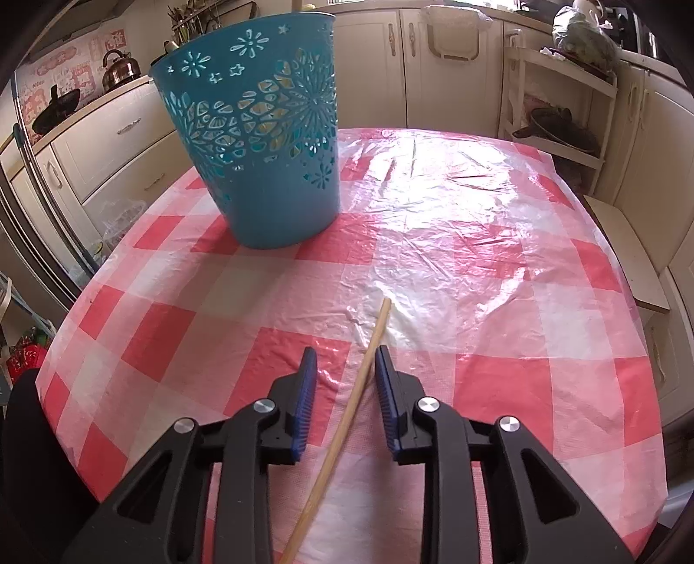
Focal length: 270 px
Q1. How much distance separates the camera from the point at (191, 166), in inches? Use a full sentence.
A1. Along the camera's viewing axis, the point at (191, 166) is 46.9 in out.

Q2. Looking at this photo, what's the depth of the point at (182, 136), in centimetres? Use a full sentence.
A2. The point at (182, 136) has a depth from the camera of 12.7 cm.

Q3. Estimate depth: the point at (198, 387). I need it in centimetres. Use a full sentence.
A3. The camera is separated from the point at (198, 387) by 12.9 cm.

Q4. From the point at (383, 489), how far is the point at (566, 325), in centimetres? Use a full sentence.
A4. The distance from the point at (383, 489) to the point at (566, 325) is 13.7 cm.

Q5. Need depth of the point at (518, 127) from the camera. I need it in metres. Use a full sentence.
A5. The distance between the lens and the point at (518, 127) is 0.640 m.

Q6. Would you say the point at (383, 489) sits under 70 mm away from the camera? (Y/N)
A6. N

